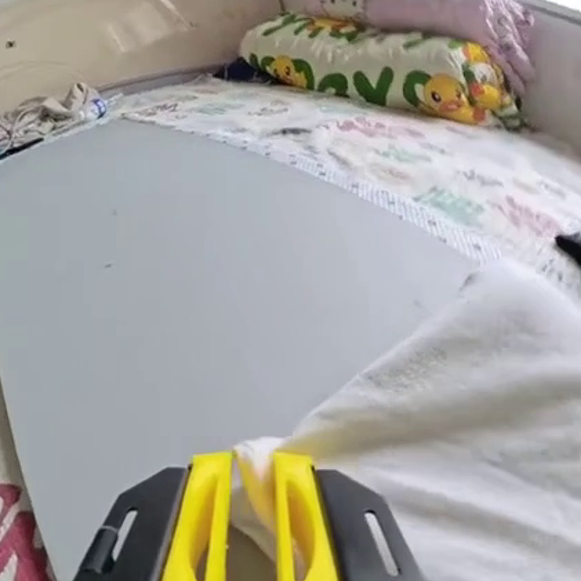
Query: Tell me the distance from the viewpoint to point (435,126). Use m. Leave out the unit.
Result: 1.247
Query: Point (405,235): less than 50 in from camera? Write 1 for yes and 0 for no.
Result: 1
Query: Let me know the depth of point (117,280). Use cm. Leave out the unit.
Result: 43.1
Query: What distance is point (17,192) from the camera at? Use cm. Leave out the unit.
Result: 78.8
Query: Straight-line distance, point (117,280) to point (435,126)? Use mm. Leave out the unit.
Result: 1183
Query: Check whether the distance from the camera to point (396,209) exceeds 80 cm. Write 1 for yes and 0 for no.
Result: 0
